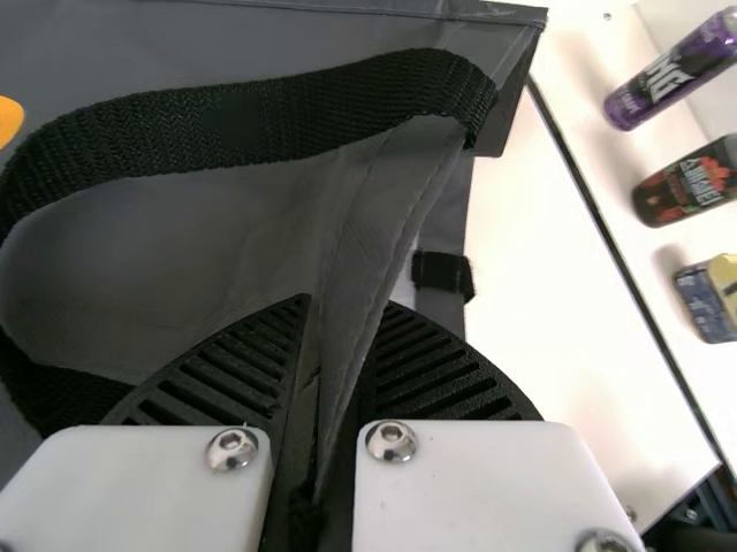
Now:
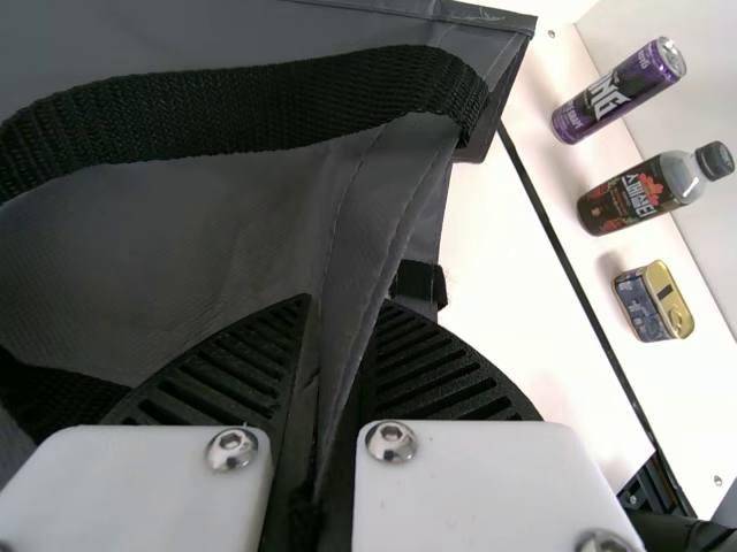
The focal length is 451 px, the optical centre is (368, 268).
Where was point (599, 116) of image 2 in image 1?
[657, 99]
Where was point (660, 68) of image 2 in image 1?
[726, 41]
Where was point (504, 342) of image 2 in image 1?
[545, 336]
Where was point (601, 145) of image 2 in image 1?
[661, 129]
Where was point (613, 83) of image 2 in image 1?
[672, 61]
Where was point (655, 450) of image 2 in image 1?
[721, 462]
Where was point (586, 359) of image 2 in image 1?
[638, 358]
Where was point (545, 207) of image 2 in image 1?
[595, 198]
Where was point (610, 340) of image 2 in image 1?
[669, 341]
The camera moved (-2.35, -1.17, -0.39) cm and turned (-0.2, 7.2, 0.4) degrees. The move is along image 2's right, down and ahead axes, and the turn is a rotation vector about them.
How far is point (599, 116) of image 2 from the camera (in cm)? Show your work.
Same point in image 1: (657, 99)
Lens distortion: small
With the camera's turn undone = (657, 99) rotated by (0.2, -7.2, -0.4) degrees = (582, 107)
Parallax in x = 582 − 599 = -17 px
Pixels from centre = 582 − 368 = 214 px
Depth = (focal length × move right − pixels from centre × move ahead) ÷ parallax = (451 × (-2.35) − 214 × (-0.39)) ÷ (-17) = (-1059.85 − (-83.46)) ÷ (-17) = -976.39 ÷ (-17) = 57.4 cm
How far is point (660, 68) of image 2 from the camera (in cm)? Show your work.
Same point in image 1: (726, 41)
Lens distortion: small
With the camera's turn undone = (726, 41) rotated by (0.2, -7.2, -0.4) degrees = (641, 56)
Parallax in x = 641 − 660 = -19 px
Pixels from centre = 641 − 368 = 273 px
Depth = (focal length × move right − pixels from centre × move ahead) ÷ parallax = (451 × (-2.35) − 273 × (-0.39)) ÷ (-19) = (-1059.85 − (-106.47)) ÷ (-19) = -953.38 ÷ (-19) = 50.2 cm
